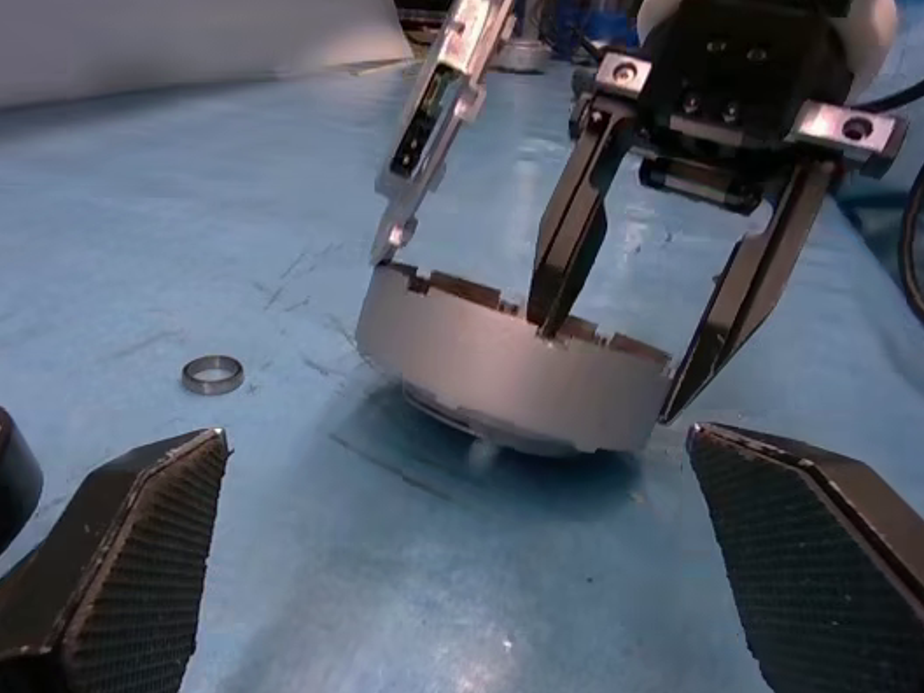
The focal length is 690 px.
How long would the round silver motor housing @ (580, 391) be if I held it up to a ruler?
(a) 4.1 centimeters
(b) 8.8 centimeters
b
